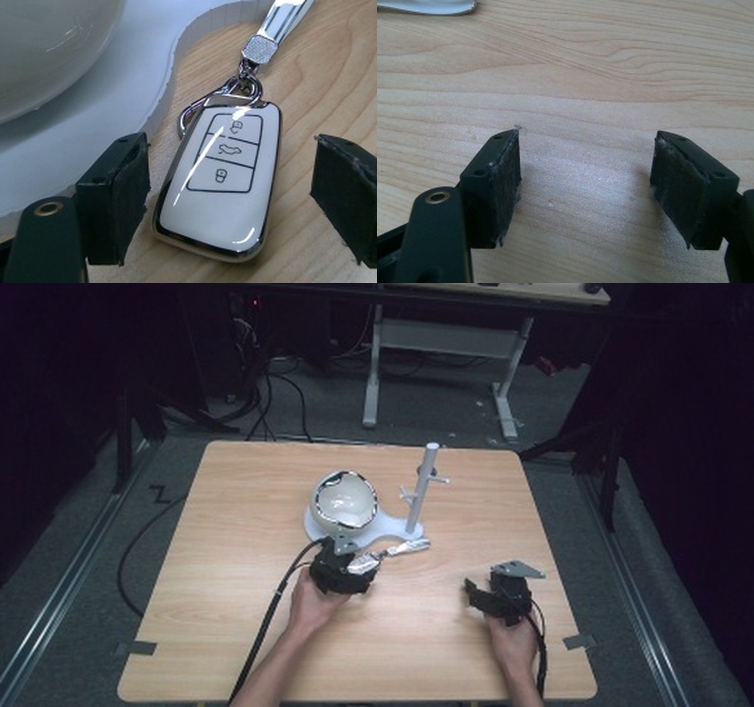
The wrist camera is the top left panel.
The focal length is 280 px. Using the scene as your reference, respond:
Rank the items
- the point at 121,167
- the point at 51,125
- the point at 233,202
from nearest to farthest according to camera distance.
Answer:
the point at 121,167
the point at 233,202
the point at 51,125

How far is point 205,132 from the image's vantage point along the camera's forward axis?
0.111 m

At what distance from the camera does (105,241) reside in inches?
2.77

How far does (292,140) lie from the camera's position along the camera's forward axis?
0.428 feet

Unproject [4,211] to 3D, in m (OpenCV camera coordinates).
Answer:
(-0.064, 0.024, 0.101)

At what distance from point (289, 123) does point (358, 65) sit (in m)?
0.063

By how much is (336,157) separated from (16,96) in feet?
0.318

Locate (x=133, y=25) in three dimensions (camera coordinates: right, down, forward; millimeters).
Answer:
(-29, -62, 150)

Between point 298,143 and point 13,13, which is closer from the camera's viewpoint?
point 13,13

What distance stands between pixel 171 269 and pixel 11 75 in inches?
3.19

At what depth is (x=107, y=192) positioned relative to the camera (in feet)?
0.219

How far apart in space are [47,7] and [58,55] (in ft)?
0.052

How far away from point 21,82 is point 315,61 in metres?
0.144

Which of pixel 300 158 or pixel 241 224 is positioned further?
pixel 300 158

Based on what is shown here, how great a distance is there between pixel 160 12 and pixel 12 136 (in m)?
0.097

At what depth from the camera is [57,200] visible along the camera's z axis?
2.71 inches

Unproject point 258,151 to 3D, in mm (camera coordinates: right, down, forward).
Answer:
(27, 4, 107)

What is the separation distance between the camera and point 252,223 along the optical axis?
0.095m

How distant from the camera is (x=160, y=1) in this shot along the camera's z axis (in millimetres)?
160

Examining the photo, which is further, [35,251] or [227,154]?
[227,154]

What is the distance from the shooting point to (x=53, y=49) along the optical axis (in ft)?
0.265

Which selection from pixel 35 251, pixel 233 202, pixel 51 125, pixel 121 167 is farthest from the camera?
pixel 51 125

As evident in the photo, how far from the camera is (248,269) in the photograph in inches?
4.06
